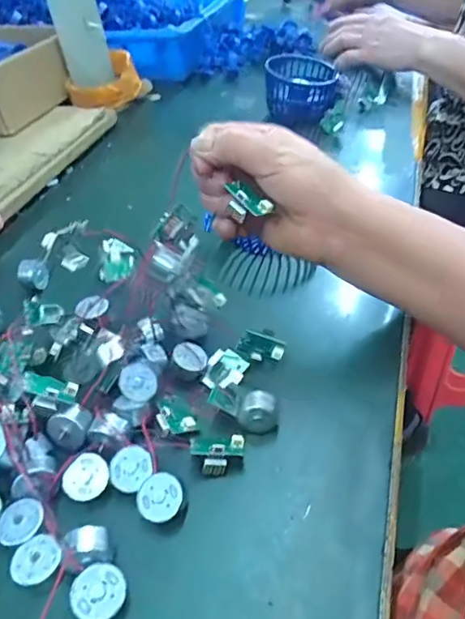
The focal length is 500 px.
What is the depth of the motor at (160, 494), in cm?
27.0
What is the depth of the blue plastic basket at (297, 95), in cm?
63.9
